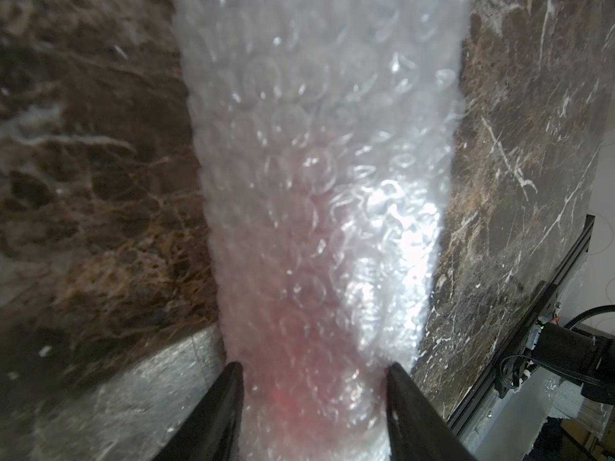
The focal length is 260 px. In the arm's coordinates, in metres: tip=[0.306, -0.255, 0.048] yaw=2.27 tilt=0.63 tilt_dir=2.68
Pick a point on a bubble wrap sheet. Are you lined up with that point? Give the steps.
Bubble wrap sheet: pixel (352, 87)
Spot straight below the gripper: (311, 376)
Offset right in the picture ≈ 0.001 m
Offset up in the picture ≈ 0.088 m
Picture right, in the arm's axes = (cos(yaw), sin(yaw)) = (cos(2.27), sin(2.27)) = (-0.644, 0.765)
Picture up, in the arm's axes = (-sin(yaw), cos(yaw)) = (-0.765, -0.644)
Move = offset right * picture right + offset up * picture up = 0.001 * (-0.644, 0.765) + 0.088 * (-0.765, -0.644) = (-0.068, -0.056) m
New position = tip + move = (0.306, -0.255) + (-0.068, -0.056) = (0.238, -0.311) m
Distance to move = sqrt((-0.068)^2 + (-0.056)^2) = 0.088 m
Lined up (within 0.02 m)? 0.088 >= 0.02, so no
